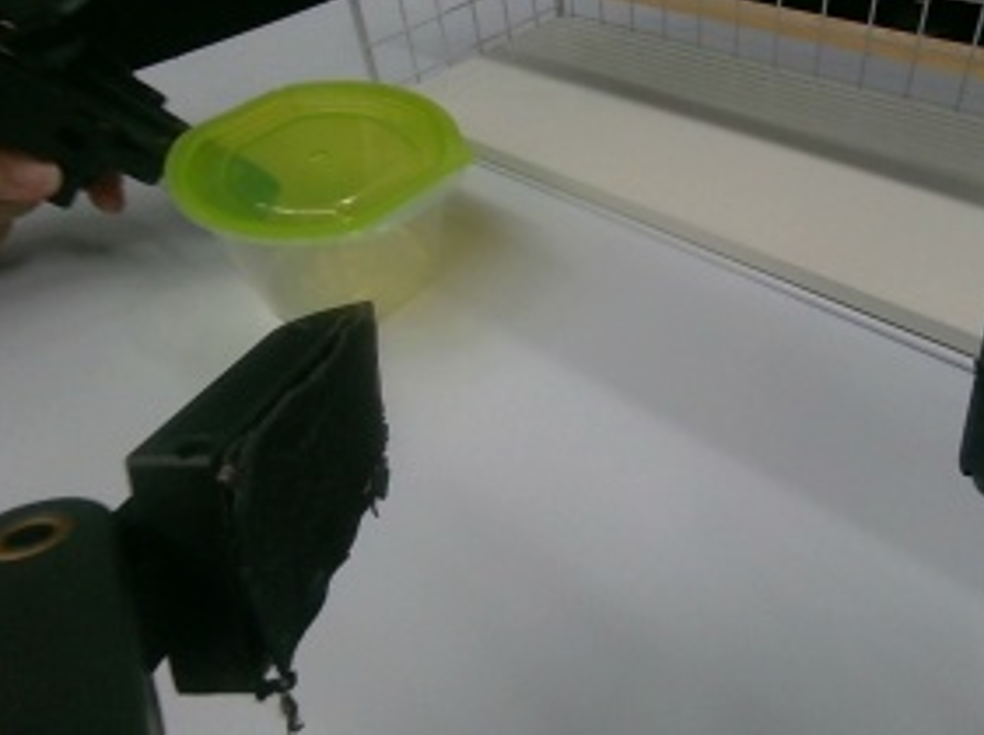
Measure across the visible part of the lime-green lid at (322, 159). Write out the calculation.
Physical size ≈ 10.5 cm
Edge pixels: (171, 190), (456, 133)
Size in the image = sqrt((456 - 171)^2 + (190 - 133)^2) = 291 px
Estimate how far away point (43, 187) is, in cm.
30.2
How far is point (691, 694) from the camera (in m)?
0.189
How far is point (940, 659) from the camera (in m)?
0.192
